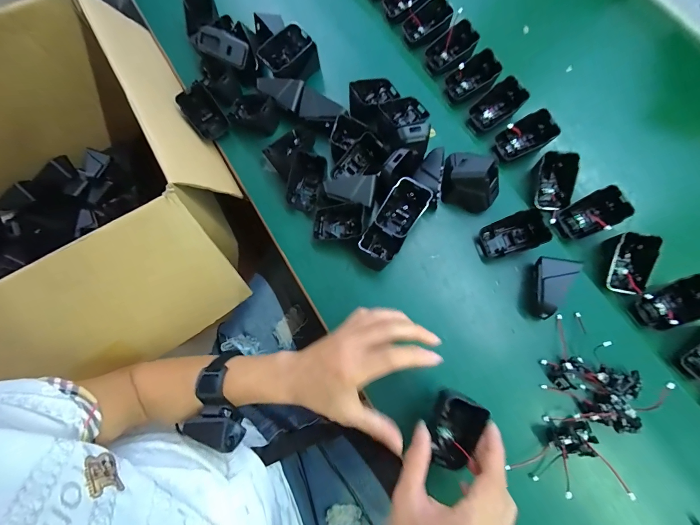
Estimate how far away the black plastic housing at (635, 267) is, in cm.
35.9
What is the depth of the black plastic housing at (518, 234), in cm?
37.2
